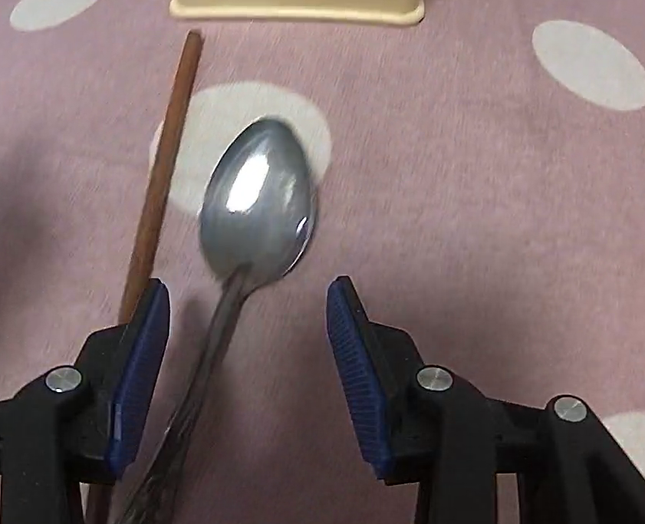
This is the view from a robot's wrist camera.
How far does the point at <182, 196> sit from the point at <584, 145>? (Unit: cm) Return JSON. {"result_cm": 16.4}
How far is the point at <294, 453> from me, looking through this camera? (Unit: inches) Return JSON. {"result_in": 4.8}
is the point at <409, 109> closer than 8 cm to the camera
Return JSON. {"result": false}
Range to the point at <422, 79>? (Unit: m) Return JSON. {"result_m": 0.189}
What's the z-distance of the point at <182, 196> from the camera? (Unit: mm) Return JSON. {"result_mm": 162}
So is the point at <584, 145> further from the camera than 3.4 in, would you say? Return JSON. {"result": true}
